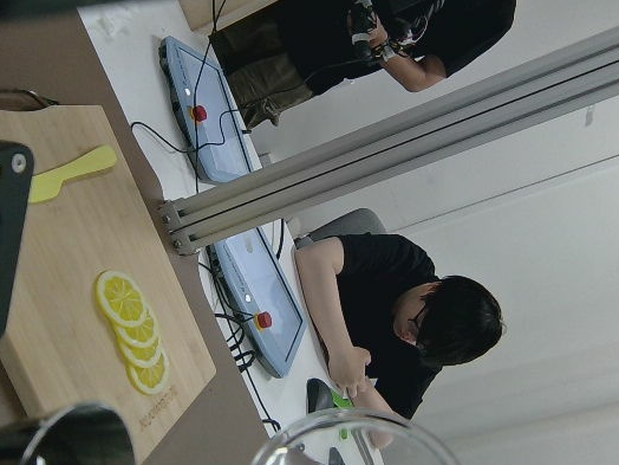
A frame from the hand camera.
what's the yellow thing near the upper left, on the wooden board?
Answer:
a yellow spatula or spreader
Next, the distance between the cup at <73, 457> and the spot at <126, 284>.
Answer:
0.40 m
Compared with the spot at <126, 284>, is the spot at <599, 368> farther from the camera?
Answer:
Yes
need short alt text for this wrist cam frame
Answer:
Lemon slices on a cutting board, two people nearby
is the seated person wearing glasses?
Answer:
Yes, the seated person has glasses on.
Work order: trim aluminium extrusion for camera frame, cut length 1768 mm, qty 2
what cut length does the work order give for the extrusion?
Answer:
The work order gives a cut length of 1768 mm.
